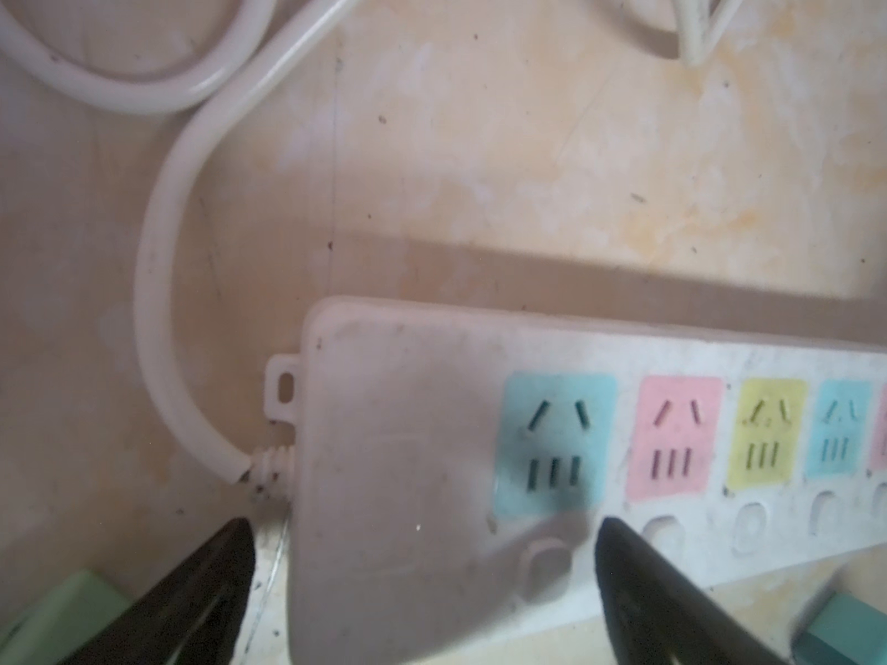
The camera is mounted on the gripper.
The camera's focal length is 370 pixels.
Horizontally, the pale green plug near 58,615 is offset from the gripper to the left.
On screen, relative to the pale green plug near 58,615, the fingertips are higher.
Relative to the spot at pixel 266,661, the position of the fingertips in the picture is higher.
